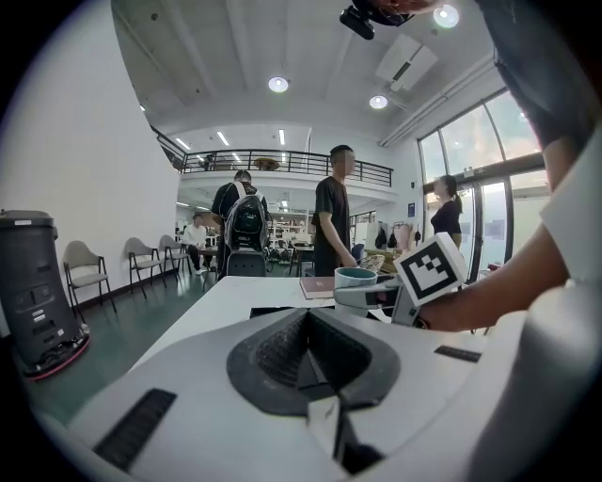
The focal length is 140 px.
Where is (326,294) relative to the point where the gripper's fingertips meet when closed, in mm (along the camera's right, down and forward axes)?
(79, 138, 372)

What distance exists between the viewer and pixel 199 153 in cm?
377.9

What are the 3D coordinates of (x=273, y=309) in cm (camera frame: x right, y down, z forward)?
(-7.1, 16.8, 32.3)

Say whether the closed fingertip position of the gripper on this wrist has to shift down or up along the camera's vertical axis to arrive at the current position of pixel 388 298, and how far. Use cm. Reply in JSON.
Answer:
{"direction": "down", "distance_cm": 2.9}

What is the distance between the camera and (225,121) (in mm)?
3719

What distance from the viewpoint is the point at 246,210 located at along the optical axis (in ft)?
3.431

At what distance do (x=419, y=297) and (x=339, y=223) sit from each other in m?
0.947

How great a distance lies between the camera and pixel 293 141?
5.541 meters

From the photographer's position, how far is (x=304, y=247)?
2.324 metres

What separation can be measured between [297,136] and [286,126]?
2.355 ft

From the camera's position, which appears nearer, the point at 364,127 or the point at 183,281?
the point at 183,281

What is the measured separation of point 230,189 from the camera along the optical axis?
1.048 meters

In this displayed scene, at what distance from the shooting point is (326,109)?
381.4cm

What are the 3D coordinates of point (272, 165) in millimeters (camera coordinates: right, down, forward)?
(-1011, -2531, 4402)

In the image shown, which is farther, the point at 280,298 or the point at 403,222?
the point at 403,222

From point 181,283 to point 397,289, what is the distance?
2.828m

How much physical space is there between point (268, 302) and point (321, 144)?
5.569 m

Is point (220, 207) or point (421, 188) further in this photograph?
point (421, 188)

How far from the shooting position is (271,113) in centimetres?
377.8

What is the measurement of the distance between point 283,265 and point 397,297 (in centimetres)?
361.8

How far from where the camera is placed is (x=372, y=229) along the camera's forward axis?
4.949m

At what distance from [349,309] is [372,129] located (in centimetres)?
626.2

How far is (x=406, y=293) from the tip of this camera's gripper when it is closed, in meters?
0.133

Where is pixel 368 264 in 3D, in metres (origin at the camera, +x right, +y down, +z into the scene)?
(0.845, 0.305, 1.718)

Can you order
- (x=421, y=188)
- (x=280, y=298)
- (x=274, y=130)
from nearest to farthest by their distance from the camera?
(x=280, y=298) < (x=421, y=188) < (x=274, y=130)

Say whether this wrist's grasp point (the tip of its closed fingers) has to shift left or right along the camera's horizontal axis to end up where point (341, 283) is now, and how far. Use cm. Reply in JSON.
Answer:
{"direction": "right", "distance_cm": 6.4}

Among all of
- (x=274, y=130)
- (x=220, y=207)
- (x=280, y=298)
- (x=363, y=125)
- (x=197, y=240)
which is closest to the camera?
(x=280, y=298)
